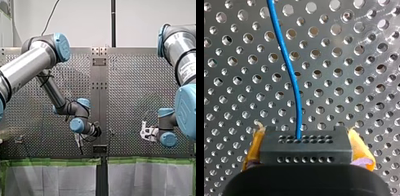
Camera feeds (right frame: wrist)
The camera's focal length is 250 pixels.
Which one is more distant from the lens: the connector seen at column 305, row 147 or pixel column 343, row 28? Pixel column 343, row 28
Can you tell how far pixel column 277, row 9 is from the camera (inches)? 8 inches
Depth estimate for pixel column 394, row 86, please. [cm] 24 centimetres
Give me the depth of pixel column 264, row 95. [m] 0.25 metres
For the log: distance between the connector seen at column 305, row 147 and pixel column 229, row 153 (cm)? 21 centimetres
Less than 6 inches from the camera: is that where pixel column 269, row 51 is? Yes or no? No
